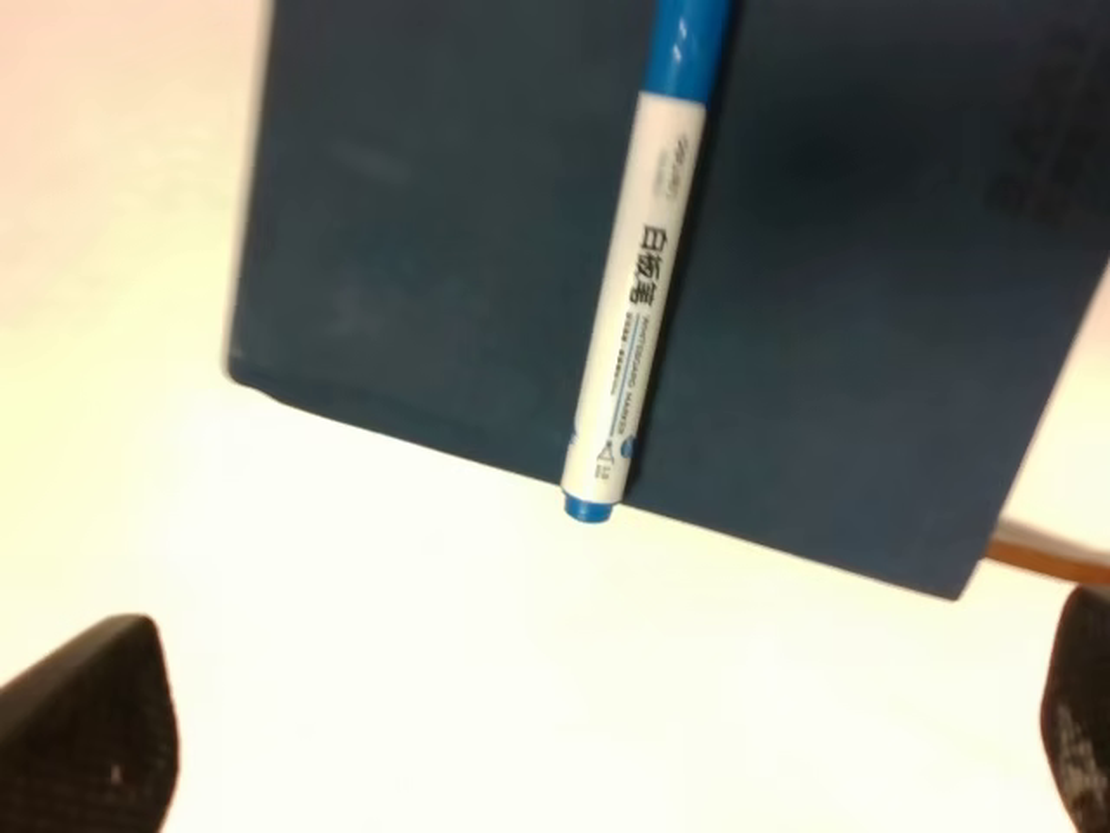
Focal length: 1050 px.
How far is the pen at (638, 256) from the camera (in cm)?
25.5
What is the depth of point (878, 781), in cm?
31.8
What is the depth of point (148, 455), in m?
0.321
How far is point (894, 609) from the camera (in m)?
0.303
